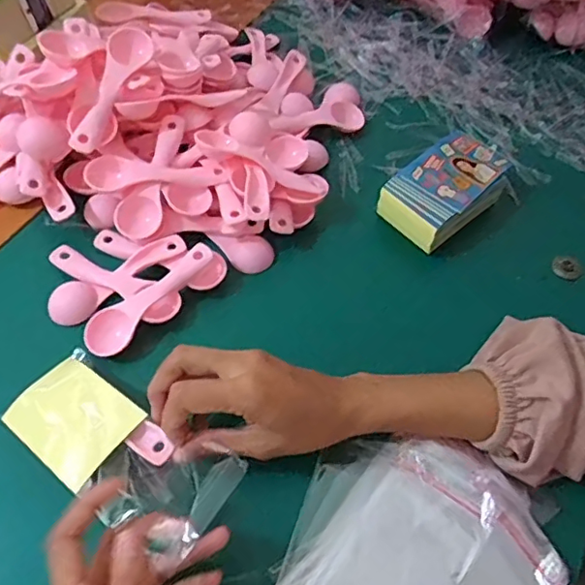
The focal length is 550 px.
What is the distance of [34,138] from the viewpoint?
17.24 inches

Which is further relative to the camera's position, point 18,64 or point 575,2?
point 575,2

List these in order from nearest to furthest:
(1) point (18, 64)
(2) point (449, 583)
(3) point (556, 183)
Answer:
(2) point (449, 583) < (1) point (18, 64) < (3) point (556, 183)

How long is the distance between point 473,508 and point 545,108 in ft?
1.327

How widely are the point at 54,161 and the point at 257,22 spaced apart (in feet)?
1.070

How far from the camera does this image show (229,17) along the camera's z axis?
61.8 cm

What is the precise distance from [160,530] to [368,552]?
126 mm

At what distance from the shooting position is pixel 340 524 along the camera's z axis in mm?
340

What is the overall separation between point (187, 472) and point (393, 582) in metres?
0.138

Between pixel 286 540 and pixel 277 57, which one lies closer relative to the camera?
pixel 286 540

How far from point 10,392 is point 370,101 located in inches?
16.70

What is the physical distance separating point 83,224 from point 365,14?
0.405 metres

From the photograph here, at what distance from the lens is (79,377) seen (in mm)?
377

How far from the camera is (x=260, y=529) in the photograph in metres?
0.338

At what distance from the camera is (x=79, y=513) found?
286 millimetres

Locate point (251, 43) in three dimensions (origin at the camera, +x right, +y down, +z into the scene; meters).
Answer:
(-0.044, -0.265, 0.588)

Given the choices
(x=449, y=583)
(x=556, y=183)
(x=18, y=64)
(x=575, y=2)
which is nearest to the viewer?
(x=449, y=583)

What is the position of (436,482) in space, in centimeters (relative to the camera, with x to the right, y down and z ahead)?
(9.2, 12.1, 35.3)

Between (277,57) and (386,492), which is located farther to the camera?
(277,57)

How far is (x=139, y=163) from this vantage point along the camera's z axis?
0.449 metres

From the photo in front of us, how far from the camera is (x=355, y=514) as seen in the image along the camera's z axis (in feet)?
1.124

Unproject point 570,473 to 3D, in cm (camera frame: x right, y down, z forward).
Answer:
(17.5, 11.4, 34.9)

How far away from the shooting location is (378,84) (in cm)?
58.6
